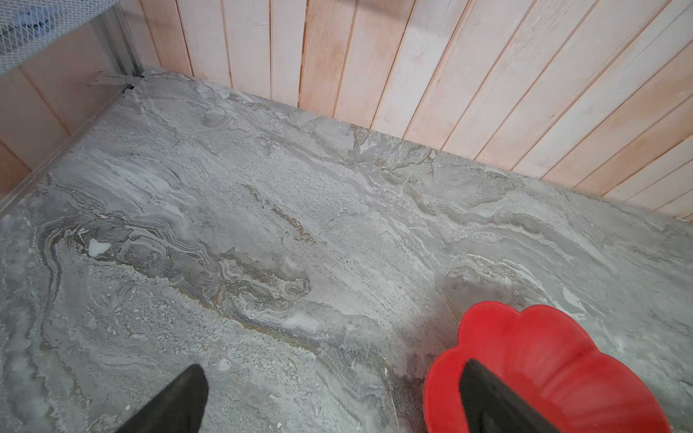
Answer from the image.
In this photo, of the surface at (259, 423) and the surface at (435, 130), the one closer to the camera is the surface at (259, 423).
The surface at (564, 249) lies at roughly forty-two centimetres from the camera.
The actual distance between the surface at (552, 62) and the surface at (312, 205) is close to thirty-nine centimetres.
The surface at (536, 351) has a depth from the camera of twenty-nine centimetres.
